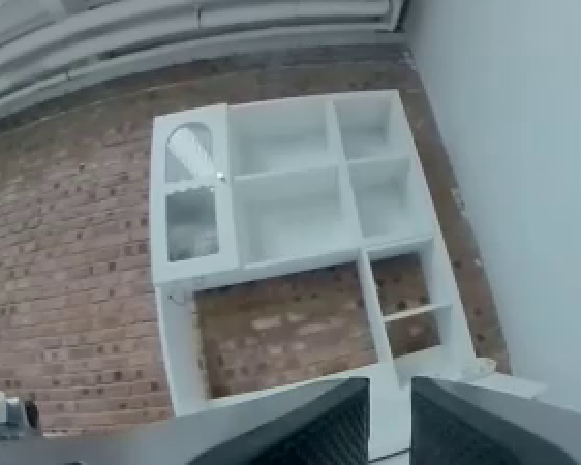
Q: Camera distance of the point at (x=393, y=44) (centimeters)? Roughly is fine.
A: 164 centimeters
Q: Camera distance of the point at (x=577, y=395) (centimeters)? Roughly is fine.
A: 70 centimeters
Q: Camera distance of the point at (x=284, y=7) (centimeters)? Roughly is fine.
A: 137 centimeters
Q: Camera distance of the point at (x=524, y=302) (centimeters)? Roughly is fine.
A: 97 centimeters
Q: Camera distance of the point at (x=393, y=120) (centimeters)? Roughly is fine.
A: 123 centimeters
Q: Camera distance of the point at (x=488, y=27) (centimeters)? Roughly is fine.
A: 88 centimeters
